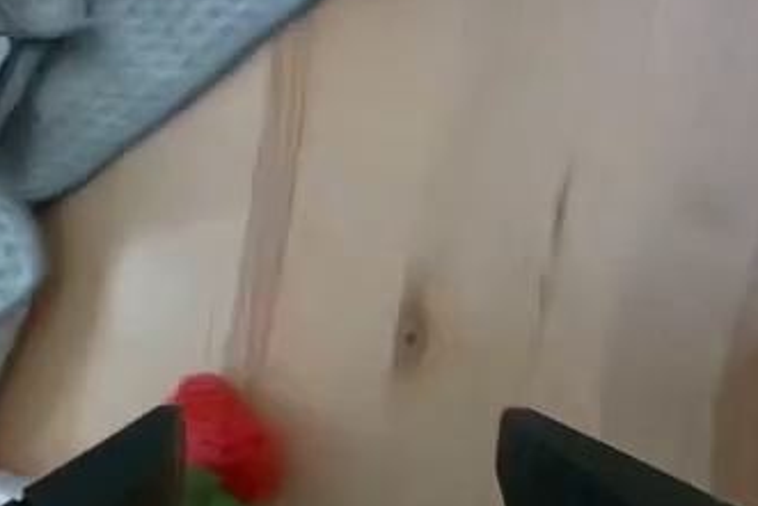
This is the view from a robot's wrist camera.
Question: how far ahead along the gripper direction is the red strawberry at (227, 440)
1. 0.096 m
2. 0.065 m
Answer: 2

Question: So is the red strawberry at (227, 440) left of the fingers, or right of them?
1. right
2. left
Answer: 2

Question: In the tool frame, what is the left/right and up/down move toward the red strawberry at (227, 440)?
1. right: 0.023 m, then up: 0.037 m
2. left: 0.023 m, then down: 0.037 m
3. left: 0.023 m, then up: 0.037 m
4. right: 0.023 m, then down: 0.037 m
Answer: 2

